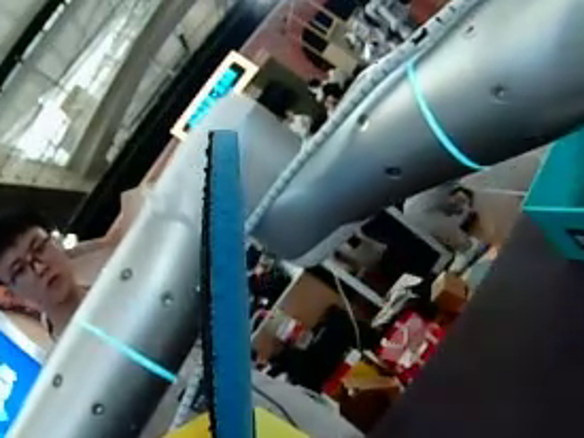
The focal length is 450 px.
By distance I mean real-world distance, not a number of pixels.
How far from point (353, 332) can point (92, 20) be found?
571.5 centimetres

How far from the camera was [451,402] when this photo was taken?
2.385 ft

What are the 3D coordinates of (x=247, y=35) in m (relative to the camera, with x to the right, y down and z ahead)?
(-0.658, -2.975, 6.786)

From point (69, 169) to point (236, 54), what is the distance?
3257 mm

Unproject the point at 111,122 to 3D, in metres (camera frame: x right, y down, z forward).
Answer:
(-2.781, -1.550, 6.485)

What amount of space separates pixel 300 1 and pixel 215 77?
1831mm

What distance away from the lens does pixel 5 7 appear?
166.51 inches

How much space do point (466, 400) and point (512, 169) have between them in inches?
86.16

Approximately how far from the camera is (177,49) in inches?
269.31

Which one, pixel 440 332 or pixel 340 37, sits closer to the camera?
pixel 440 332

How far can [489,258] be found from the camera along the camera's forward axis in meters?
2.015

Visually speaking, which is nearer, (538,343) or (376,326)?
(538,343)

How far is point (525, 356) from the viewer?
2.088 ft

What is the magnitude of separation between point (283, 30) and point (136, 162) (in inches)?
124.74

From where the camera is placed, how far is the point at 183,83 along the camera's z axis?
686.5cm

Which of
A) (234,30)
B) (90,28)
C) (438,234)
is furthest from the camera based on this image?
(234,30)

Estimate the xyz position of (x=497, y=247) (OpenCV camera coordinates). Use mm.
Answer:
(1067, 133, 2137)

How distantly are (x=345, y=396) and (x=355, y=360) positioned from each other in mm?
199

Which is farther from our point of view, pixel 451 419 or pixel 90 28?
pixel 90 28

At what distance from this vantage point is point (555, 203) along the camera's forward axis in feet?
2.219

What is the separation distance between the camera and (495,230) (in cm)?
231.2

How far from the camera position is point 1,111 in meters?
4.988

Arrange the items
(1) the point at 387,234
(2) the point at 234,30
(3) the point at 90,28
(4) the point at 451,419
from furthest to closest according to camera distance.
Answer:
(2) the point at 234,30 > (3) the point at 90,28 > (1) the point at 387,234 > (4) the point at 451,419
